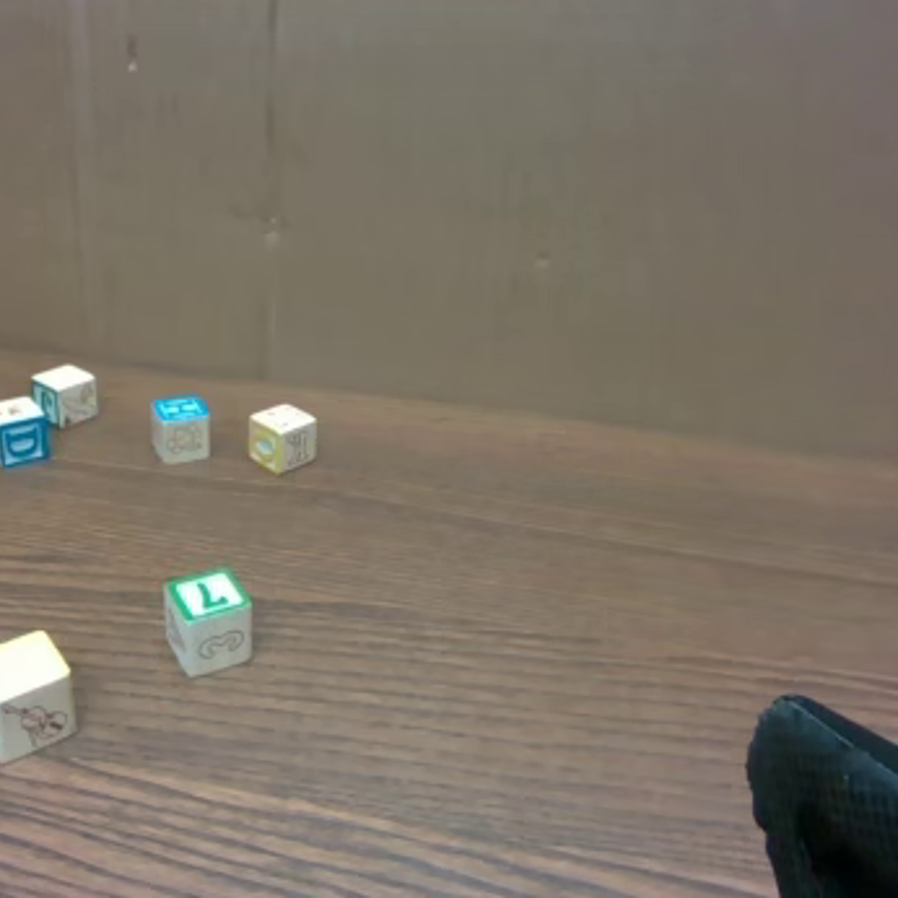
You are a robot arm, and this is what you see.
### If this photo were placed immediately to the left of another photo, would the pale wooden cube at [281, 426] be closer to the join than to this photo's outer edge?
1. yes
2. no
2. no

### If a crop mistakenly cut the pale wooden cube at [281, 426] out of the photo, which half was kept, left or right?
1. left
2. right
2. right

